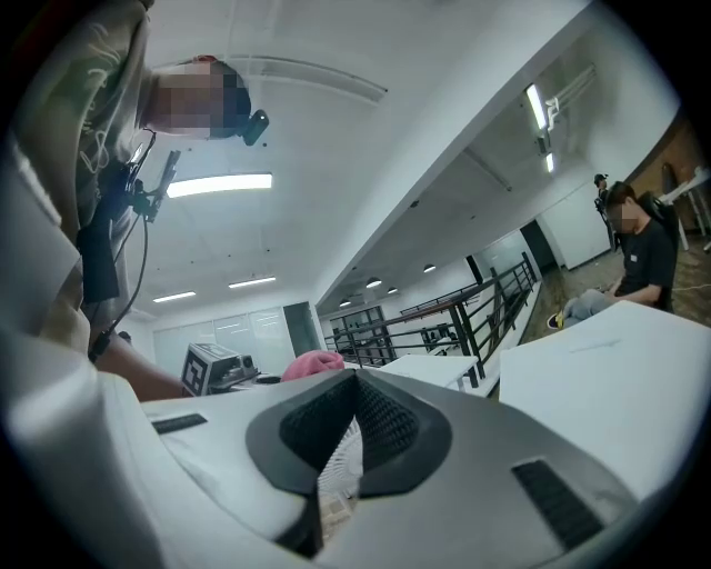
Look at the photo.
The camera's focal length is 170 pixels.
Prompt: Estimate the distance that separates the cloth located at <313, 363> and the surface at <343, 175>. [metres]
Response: 2.91

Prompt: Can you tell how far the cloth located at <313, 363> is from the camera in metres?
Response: 0.20

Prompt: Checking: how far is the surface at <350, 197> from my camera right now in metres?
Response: 2.47

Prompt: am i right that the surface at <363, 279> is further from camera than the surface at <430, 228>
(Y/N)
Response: Y

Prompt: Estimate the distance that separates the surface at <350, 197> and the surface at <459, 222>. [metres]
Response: 4.59

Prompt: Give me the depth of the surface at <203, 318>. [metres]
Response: 3.83

